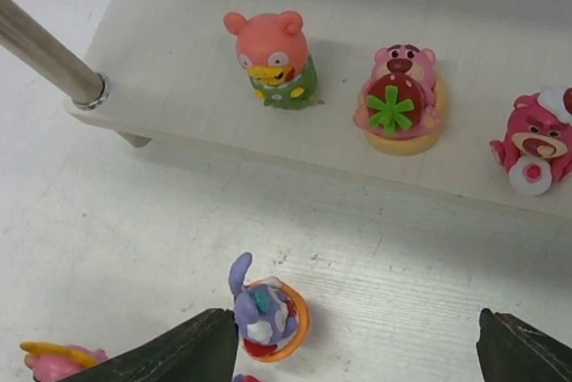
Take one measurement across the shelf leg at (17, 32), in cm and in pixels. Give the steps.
Actual span ≈ 2.4 cm
Edges: (5, 47), (31, 17)
Apparent span = √((31 − 5)² + (47 − 17)²) = 40 px
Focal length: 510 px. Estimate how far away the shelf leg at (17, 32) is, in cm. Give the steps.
Distance from the camera = focal length × actual span / apparent span = 510 × 2.4 / 40 = 30.6 cm
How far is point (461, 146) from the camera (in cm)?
30.6
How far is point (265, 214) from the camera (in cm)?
38.9
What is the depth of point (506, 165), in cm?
27.6
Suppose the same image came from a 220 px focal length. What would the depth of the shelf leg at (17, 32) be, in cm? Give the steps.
Distance from the camera = focal length × actual span / apparent span = 220 × 2.4 / 40 = 13.2 cm
